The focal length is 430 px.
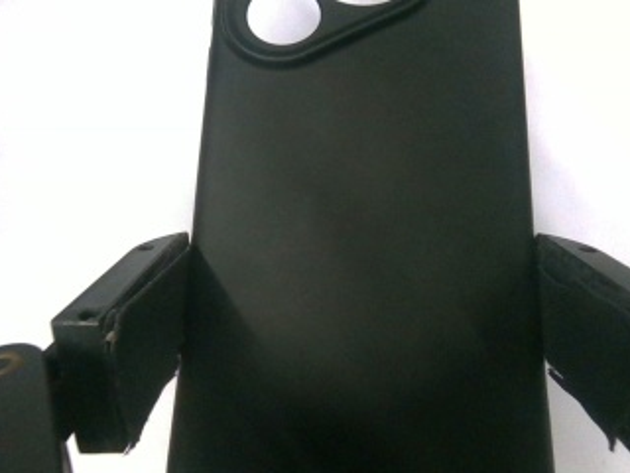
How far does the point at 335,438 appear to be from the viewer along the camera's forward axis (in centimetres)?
8.7

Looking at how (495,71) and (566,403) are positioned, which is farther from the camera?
(566,403)

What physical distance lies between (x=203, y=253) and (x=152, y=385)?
0.031 meters

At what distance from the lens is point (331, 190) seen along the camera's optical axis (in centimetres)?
10.0

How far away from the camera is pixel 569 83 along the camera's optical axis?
6.87 inches

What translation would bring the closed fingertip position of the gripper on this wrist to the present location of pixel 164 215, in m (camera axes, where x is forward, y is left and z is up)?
(0.054, 0.067, 0.014)

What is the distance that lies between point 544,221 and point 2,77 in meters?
0.234

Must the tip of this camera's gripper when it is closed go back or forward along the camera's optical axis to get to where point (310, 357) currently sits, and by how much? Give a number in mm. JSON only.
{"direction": "back", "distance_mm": 21}

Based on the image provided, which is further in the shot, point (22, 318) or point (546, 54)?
point (546, 54)

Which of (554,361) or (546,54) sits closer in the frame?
(554,361)

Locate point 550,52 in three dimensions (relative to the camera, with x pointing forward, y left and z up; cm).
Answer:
(17.9, -9.9, 7.8)

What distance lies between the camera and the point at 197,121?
6.95 inches

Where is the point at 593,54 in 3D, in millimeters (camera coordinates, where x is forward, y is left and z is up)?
(178, -117, 76)

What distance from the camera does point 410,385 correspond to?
88 millimetres

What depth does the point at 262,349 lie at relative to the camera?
92 millimetres

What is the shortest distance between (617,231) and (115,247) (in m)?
0.189

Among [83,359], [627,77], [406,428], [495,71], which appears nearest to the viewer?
[83,359]

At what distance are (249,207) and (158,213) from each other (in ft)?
0.260

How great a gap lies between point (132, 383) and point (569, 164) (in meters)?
0.168

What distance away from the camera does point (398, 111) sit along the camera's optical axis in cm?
10.6

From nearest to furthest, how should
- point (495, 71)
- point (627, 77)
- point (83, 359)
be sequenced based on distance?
point (83, 359) → point (495, 71) → point (627, 77)

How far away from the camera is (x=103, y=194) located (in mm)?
170

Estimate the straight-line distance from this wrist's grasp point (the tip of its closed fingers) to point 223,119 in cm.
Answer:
4.9

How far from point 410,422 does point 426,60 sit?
0.287 ft

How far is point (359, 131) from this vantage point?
105 mm

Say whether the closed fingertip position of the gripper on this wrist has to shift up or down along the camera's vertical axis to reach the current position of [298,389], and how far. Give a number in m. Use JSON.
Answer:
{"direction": "down", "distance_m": 0.026}

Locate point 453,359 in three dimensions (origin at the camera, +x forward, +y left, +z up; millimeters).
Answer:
(89, -29, -26)
